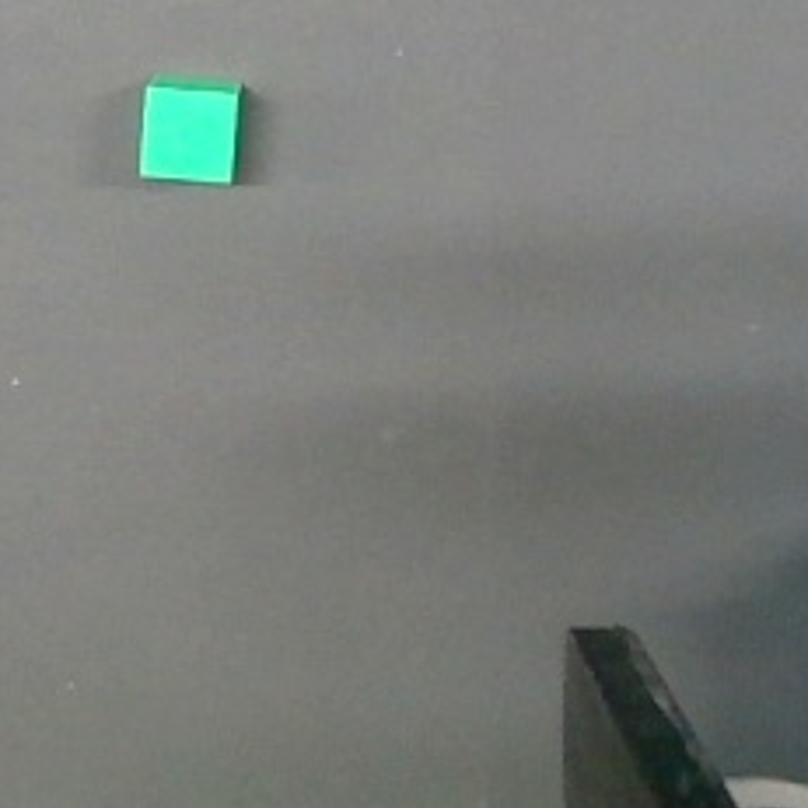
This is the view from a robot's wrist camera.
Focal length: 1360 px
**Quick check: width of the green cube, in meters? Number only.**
0.038

